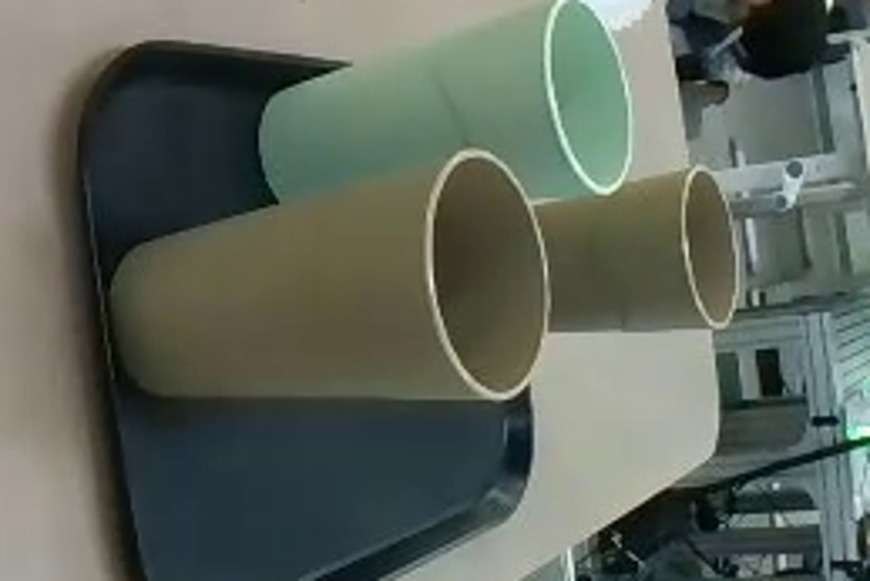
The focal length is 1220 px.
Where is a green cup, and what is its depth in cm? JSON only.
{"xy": [529, 85], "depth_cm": 47.8}
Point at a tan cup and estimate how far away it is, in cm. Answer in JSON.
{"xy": [387, 287], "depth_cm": 39.1}
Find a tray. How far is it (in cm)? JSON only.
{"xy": [267, 512], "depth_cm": 54.9}
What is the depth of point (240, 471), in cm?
53.4
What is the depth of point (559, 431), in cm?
81.5
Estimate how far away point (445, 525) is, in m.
0.667
